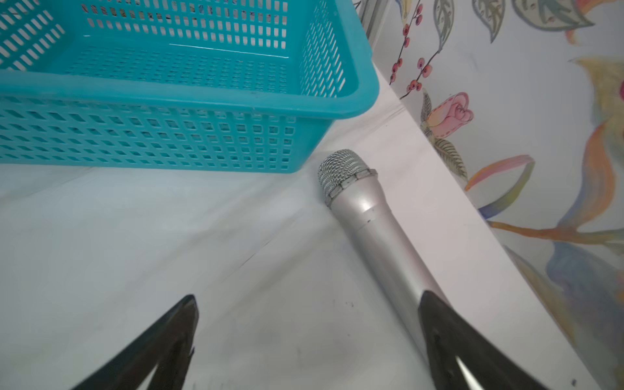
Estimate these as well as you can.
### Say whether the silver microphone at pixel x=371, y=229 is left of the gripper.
No

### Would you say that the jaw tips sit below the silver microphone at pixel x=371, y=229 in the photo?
Yes

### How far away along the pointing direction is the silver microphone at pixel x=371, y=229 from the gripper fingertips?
77 mm

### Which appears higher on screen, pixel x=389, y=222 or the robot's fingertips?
Pixel x=389, y=222

